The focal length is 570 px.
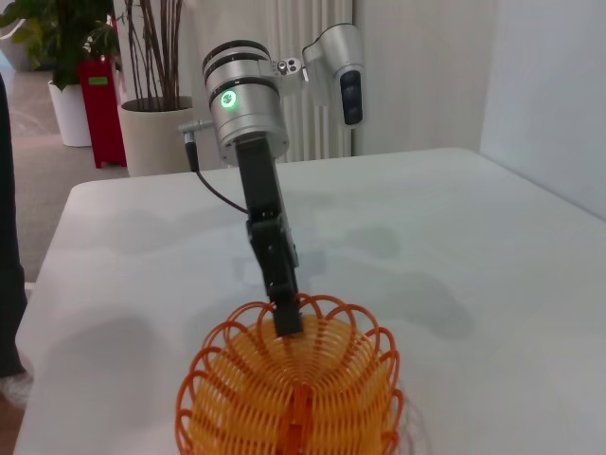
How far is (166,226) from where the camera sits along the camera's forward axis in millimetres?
650

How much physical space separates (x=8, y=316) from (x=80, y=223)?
2.862 feet

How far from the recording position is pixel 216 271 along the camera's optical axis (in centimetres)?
54.4

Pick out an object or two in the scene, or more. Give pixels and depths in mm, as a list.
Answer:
- red bin (99,105): 3080 mm
- potted plant (152,85): 2504 mm

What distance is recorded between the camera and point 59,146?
3.621 m

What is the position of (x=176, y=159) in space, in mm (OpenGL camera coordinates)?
(-537, 280, -2329)

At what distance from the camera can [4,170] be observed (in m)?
1.219

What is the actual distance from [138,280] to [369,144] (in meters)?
1.181

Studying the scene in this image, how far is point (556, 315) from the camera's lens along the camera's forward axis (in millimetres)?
460

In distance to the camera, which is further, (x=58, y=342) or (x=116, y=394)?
(x=58, y=342)

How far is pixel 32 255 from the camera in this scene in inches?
87.38

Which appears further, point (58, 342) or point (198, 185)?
point (198, 185)

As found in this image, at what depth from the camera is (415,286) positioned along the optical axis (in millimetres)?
508

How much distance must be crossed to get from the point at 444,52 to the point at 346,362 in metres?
0.869

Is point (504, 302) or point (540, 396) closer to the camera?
point (540, 396)

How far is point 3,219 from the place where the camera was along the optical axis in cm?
126.9

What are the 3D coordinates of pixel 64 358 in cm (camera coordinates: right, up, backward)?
(-18.0, -9.6, -42.7)

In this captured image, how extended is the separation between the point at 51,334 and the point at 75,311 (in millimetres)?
34
